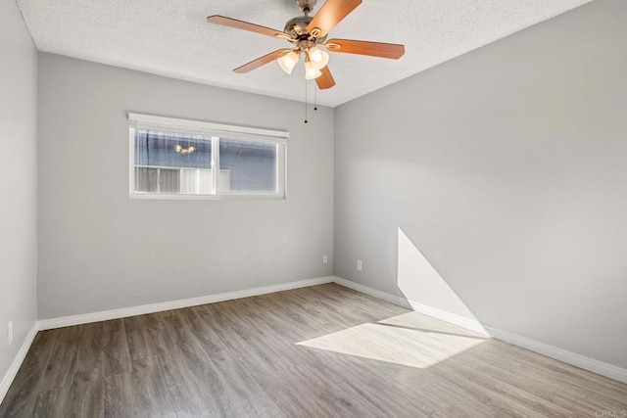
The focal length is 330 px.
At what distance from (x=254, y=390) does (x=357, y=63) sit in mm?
2893

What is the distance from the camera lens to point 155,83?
3424mm

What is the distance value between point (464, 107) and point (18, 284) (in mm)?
3825

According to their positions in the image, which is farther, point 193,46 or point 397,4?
point 193,46

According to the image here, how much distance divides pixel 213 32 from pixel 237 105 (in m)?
1.36

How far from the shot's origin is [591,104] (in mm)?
2250

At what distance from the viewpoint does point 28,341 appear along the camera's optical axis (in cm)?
258

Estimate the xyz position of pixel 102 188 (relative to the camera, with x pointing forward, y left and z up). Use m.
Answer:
(3.18, 2.05, 0.20)

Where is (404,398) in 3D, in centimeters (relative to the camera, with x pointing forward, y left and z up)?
(196, -54, -113)

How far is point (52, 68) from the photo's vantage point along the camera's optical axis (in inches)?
117

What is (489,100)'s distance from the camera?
283 cm

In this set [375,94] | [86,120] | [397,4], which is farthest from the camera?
[375,94]

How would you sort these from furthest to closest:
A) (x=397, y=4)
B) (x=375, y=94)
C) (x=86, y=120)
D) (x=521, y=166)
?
(x=375, y=94) > (x=86, y=120) > (x=521, y=166) > (x=397, y=4)

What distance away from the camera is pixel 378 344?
2707mm

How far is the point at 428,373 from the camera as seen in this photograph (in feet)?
7.36

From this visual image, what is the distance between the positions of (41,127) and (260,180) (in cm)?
219

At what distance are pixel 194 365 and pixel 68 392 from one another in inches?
29.0

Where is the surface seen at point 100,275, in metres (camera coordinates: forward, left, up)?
(3.18, 2.07, -0.65)

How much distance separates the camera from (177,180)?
3643 millimetres

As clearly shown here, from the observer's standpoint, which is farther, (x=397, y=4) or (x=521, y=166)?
(x=521, y=166)

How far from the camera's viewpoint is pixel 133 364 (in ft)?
7.74

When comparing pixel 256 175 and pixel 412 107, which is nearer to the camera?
pixel 412 107

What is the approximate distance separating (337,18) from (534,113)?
5.85 ft
